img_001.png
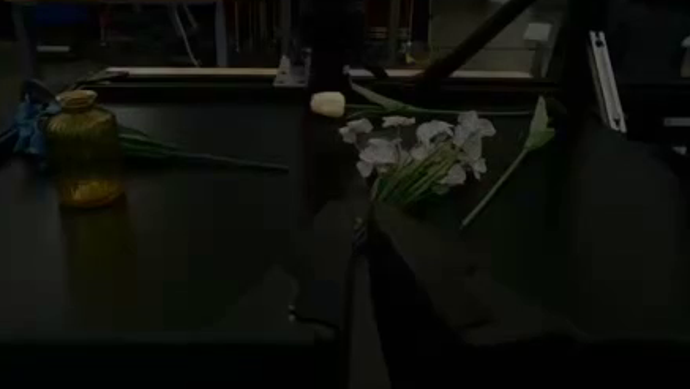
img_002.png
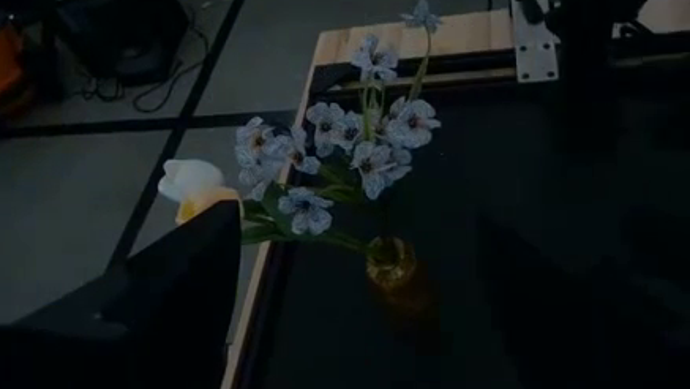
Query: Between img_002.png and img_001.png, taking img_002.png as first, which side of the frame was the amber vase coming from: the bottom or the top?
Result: the bottom
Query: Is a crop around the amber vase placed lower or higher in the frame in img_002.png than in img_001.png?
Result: lower
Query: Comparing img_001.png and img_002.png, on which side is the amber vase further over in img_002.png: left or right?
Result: right
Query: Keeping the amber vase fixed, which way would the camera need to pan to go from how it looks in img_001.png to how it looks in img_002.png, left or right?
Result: left
